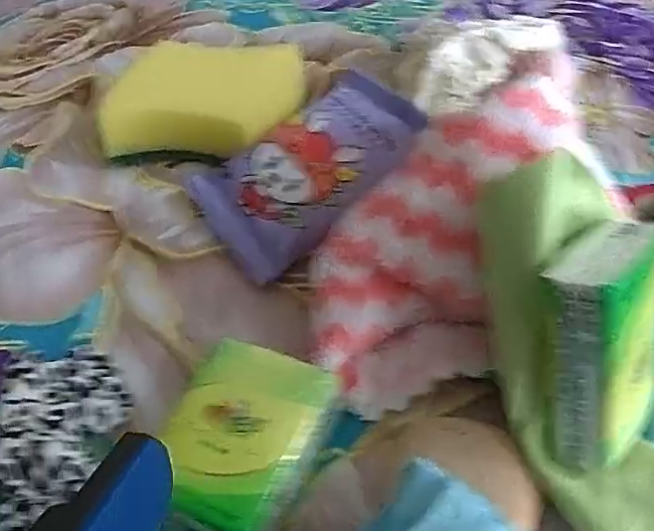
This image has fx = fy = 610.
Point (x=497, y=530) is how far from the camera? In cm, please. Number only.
13.9

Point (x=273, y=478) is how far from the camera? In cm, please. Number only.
17.2

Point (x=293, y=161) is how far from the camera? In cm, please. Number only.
25.1

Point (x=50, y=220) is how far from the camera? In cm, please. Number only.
28.1

